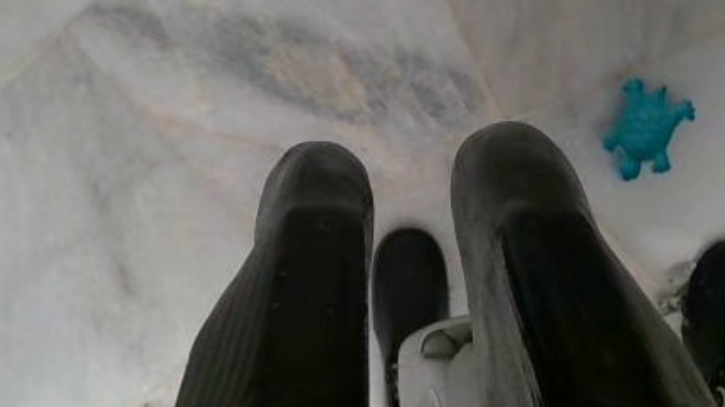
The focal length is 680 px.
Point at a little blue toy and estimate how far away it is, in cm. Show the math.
Pixel: (645, 126)
Edges: (629, 180), (663, 87)
Span in the image = sqrt((663 - 629)^2 + (180 - 87)^2) = 99 px
True span: about 9.3 cm
Depth = focal length * true span / span in the image = 680 * 9.3 / 99 = 63.9 cm
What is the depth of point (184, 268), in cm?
65.7
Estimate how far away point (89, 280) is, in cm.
65.9
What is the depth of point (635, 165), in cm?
64.0
